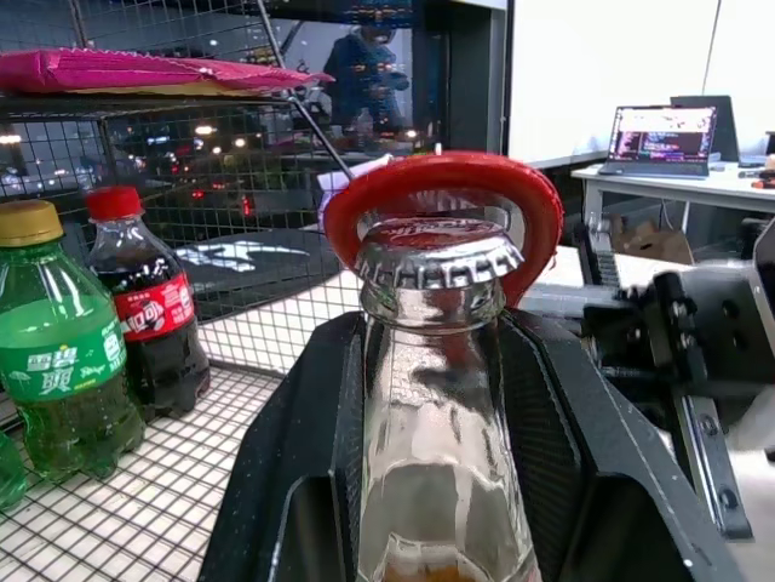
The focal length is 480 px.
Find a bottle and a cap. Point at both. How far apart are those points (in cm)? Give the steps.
Bottle: pixel (63, 352), depth: about 24.0 cm
Cap: pixel (28, 221), depth: about 22.6 cm
Gap across the image: about 6.5 cm
Depth gap = 24.0 - 22.6 = 1.4 cm
Straight-line distance = sqrt(gap across the image^2 + depth gap^2) = sqrt(6.5^2 + 1.4^2) = 6.6 cm
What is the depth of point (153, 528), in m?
0.245
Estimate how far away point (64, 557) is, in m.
0.230
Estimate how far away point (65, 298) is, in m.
0.245
